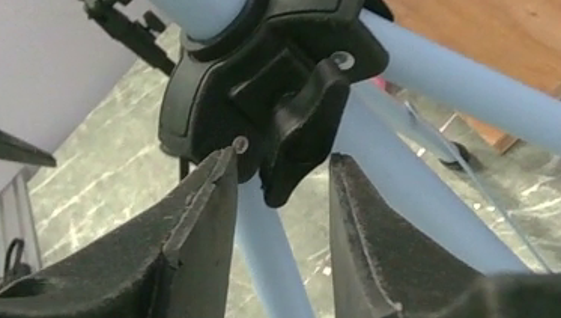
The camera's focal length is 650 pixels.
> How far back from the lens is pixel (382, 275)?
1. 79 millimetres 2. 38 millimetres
1
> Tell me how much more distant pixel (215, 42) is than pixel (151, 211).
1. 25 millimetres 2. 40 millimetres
2
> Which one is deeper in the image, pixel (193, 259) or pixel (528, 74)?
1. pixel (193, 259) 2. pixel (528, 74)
2
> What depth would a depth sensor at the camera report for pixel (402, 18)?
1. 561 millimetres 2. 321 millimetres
1
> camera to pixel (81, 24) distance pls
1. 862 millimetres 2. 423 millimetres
1
